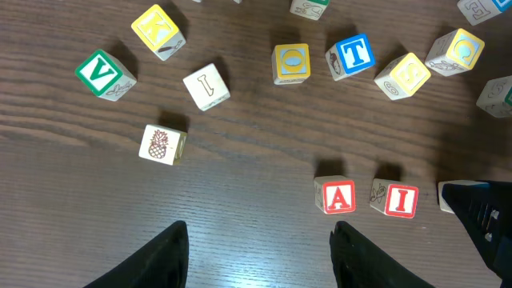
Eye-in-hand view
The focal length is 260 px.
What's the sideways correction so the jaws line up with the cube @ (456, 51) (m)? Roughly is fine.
For the cube @ (456, 51): 0.18 m right.
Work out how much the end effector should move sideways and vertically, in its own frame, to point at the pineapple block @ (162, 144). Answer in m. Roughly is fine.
It's 0.08 m left and 0.03 m down in the gripper's frame.
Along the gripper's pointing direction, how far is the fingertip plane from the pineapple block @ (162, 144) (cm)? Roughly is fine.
13 cm along the approach axis.
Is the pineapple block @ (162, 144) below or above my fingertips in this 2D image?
The pineapple block @ (162, 144) appears above the fingertips in the 2D image.
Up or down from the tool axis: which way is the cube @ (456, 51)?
In the end effector's frame, the vertical direction toward the cube @ (456, 51) is up.
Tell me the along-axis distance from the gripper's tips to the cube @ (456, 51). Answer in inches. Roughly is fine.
Still 7 in.
